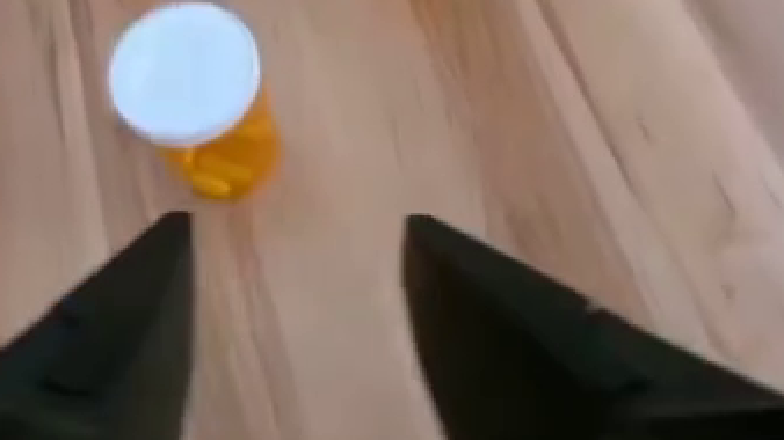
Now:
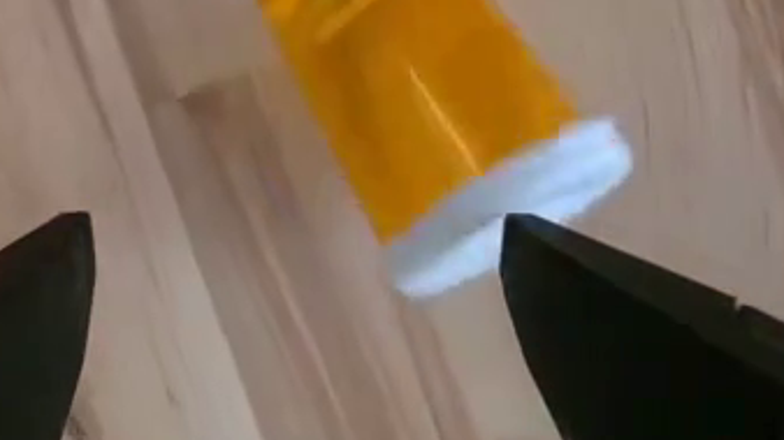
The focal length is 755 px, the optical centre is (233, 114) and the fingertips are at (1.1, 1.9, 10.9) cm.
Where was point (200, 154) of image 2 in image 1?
[120, 159]
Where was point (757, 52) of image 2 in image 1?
[455, 97]
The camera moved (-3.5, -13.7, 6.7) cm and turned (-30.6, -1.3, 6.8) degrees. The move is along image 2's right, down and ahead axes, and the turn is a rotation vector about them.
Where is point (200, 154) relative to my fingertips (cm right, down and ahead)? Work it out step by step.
Same point in image 1: (120, 159)
Lens distortion: small
With the camera's turn undone = (120, 159) rotated by (30.6, 1.3, -6.8) degrees = (106, -257)
Parallax in y = -257 - 154 = -411 px
Pixels from centre = -257 - 114 = -371 px
Depth = (focal length * move down - pixels from centre * move ahead) / parallax = (755 * (-13.7) - (-371) * 6.7) / (-411) = (-10343.5 - (-2485.7)) / (-411) = -7857.8 / (-411) = 19.1 cm
Right of the camera = (x - centre x) * depth / focal length = (200 - 233) * 19.1 / 755 = -0.8 cm
Down from the camera = (y - centre y) * depth / focal length = (154 - 114) * 19.1 / 755 = 1.0 cm
Offset = (right, down, depth) - fingertips = (-0.8, 1.0, 19.1) - (1.1, 1.9, 10.9) = (-1.9, -0.9, 8.2) cm
Between the fingers? no
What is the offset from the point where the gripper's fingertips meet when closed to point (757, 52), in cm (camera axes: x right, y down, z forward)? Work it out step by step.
Same point in image 1: (455, 97)
Lens distortion: small
With the camera's turn undone = (455, 97) rotated by (30.6, 1.3, -6.8) degrees = (486, -393)
Parallax in y = -393 - 52 = -445 px
Pixels from centre = -393 - 114 = -507 px
Depth = (focal length * move down - pixels from centre * move ahead) / parallax = (755 * (-13.7) - (-507) * 6.7) / (-445) = (-10343.5 - (-3396.9)) / (-445) = -6946.6 / (-445) = 15.6 cm
Right of the camera = (x - centre x) * depth / focal length = (757 - 233) * 15.6 / 755 = 10.8 cm
Down from the camera = (y - centre y) * depth / focal length = (52 - 114) * 15.6 / 755 = -1.3 cm
Offset = (right, down, depth) - fingertips = (10.8, -1.3, 15.6) - (1.1, 1.9, 10.9) = (9.7, -3.2, 4.7) cm
Between the fingers? no
